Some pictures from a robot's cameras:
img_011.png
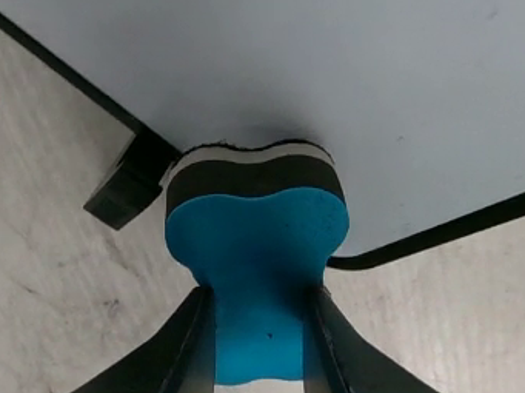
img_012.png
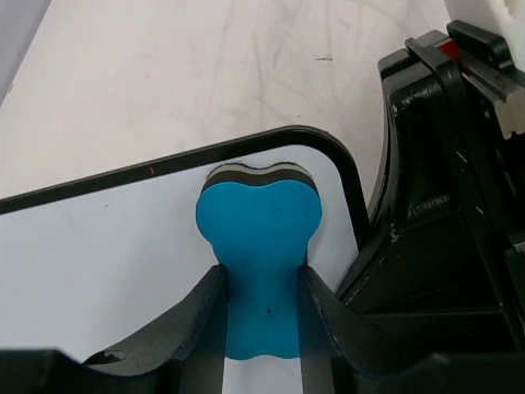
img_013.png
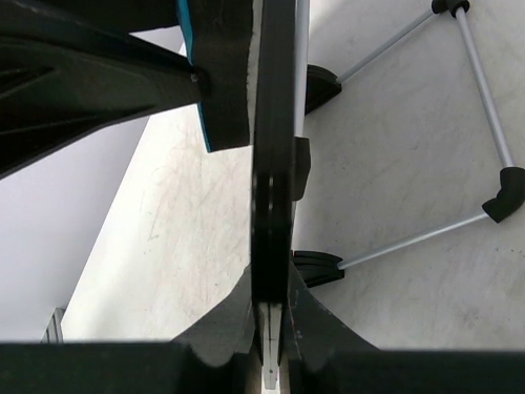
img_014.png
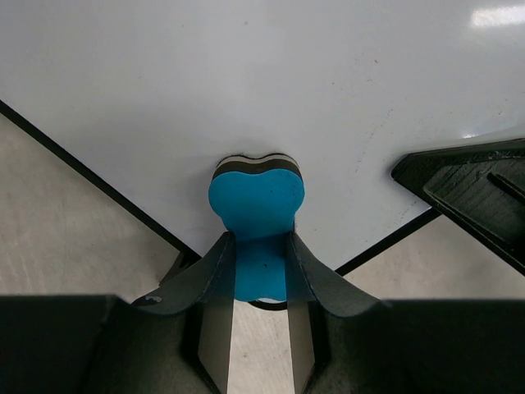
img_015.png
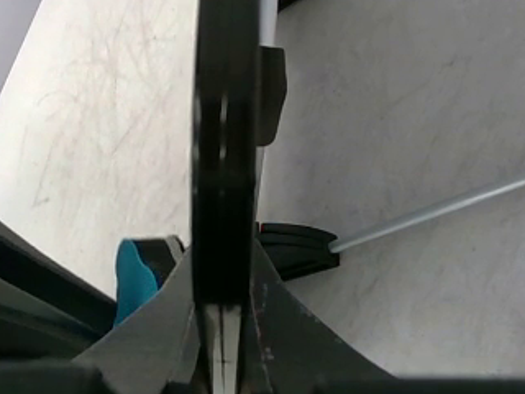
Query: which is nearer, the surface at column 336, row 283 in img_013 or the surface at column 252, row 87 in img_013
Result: surface at column 252, row 87 in img_013
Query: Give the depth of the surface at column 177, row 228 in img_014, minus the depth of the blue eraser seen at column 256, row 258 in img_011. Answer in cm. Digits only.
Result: 2.6
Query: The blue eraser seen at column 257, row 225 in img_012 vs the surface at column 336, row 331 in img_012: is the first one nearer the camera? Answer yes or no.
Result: no
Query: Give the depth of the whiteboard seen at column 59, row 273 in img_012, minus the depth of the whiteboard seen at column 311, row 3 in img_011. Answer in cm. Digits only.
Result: 7.2
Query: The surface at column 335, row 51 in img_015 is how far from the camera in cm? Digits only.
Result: 29.6
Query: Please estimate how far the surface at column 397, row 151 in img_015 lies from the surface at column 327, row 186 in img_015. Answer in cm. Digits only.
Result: 3.6
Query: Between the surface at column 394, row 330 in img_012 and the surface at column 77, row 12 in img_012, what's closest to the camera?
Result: surface at column 394, row 330 in img_012
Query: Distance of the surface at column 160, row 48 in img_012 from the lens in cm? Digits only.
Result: 37.1
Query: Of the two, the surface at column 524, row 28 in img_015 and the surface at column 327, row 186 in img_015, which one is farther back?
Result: surface at column 327, row 186 in img_015
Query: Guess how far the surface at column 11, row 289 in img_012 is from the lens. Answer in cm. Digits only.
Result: 20.1
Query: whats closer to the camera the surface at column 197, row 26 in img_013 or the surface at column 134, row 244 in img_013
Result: surface at column 197, row 26 in img_013
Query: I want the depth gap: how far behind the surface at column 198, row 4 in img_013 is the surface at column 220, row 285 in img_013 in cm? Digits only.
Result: 26.1
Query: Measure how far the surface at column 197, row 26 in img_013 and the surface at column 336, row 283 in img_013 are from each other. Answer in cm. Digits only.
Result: 18.9
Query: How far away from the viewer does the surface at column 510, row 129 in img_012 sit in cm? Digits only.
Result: 9.7
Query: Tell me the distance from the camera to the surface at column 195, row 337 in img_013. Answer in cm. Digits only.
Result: 7.9
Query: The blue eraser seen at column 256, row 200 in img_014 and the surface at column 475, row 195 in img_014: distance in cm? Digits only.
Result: 9.0
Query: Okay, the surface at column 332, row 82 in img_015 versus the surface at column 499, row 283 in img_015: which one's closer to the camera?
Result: surface at column 499, row 283 in img_015
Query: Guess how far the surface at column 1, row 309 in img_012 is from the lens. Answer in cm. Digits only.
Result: 20.9
